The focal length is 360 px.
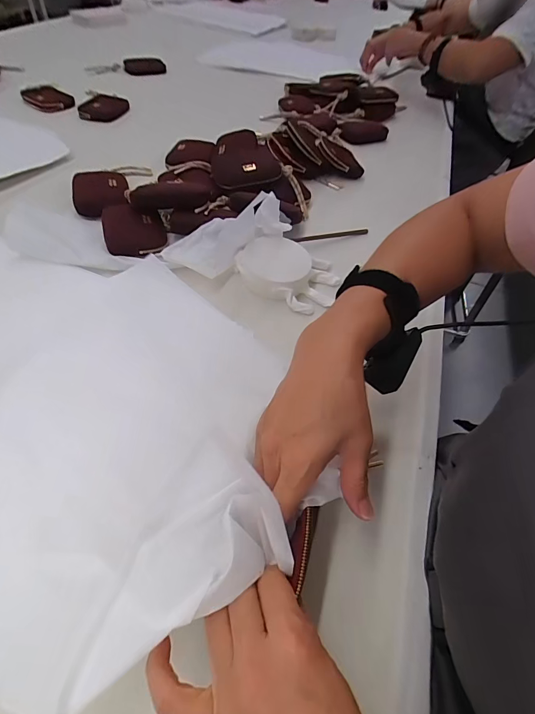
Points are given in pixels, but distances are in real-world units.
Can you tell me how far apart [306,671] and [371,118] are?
1.09 meters

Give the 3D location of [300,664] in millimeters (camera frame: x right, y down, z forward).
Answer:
(17, 154, 178)

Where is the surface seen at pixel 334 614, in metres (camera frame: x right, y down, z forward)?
(0.054, 0.208, 0.287)

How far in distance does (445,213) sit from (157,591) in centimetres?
36.6

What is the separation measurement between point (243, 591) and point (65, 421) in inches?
8.63

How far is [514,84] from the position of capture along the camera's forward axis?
2.999 ft

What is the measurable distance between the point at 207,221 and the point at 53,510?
388mm

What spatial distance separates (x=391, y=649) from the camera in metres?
0.27

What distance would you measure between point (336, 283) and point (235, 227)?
16.2 centimetres

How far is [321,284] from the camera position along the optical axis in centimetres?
50.6

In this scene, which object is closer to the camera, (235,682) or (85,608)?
(235,682)

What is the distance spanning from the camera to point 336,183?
698mm

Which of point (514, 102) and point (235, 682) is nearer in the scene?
point (235, 682)

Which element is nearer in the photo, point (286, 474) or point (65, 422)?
point (286, 474)

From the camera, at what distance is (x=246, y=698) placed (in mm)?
171

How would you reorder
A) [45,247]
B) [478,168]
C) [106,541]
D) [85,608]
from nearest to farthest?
[85,608]
[106,541]
[45,247]
[478,168]

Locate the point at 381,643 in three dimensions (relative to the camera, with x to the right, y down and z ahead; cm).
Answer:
(8.8, 22.1, 27.3)

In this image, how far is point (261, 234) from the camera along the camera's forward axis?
497 mm

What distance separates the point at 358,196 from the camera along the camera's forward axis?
2.399ft

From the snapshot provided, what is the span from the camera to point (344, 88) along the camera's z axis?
2.923 ft

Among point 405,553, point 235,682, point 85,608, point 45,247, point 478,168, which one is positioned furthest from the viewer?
point 478,168

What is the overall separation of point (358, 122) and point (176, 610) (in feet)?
3.34

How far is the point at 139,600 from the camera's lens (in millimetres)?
196
